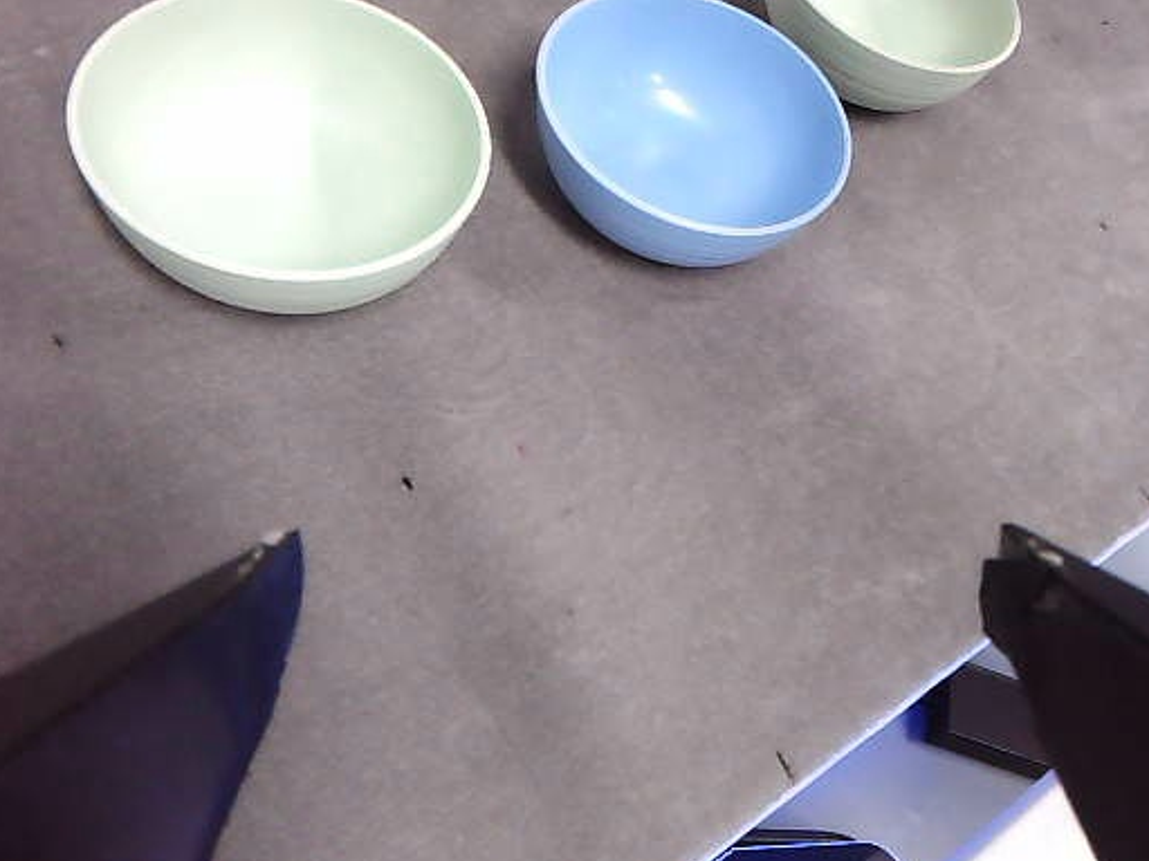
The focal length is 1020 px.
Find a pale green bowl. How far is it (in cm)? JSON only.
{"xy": [277, 144], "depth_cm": 40.4}
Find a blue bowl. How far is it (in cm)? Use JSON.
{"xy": [692, 124], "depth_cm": 47.7}
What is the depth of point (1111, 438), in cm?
46.9
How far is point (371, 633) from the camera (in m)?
0.33
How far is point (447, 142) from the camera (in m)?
0.39
